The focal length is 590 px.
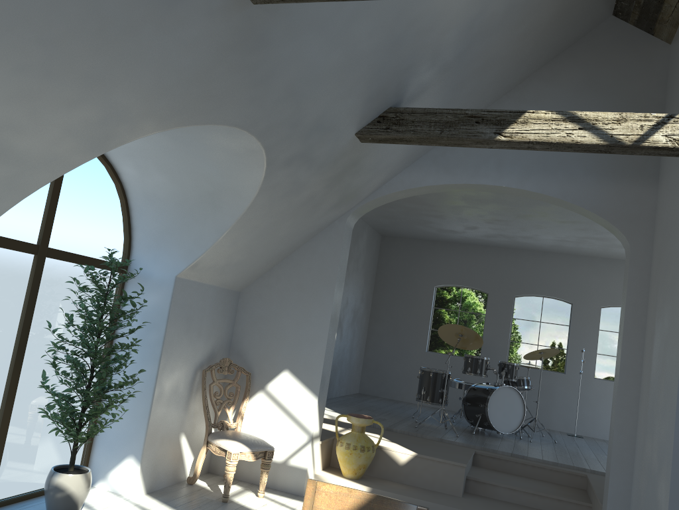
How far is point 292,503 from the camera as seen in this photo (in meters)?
5.24

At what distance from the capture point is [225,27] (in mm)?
2946

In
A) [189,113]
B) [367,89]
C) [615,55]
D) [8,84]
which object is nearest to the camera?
[8,84]

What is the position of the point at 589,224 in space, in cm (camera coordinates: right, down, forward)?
(329, -41, 774)

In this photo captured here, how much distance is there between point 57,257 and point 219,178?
1340 millimetres

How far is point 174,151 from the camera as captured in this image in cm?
440

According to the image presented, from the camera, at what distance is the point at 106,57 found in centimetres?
270

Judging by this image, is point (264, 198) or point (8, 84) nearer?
point (8, 84)

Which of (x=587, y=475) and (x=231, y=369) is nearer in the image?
(x=231, y=369)

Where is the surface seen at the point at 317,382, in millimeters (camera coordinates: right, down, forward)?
(-214, 1228, 5657)

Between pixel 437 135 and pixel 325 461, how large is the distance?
3.56 m

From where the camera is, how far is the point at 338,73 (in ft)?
12.5

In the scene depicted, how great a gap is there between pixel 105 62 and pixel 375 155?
2.79 m

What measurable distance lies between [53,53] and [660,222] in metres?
4.46

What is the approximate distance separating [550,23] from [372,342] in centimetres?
703

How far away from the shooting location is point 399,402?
33.7 feet

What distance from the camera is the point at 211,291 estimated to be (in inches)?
218

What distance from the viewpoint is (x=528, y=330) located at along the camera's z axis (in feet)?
33.3

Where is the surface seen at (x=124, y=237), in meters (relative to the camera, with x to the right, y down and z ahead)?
(-1.86, -0.15, 5.09)

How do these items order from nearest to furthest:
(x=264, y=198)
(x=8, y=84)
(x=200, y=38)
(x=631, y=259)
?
1. (x=8, y=84)
2. (x=200, y=38)
3. (x=264, y=198)
4. (x=631, y=259)

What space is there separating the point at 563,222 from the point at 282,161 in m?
4.90

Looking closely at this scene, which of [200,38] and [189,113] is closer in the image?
[200,38]

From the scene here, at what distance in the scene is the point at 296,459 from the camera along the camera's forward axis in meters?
5.59
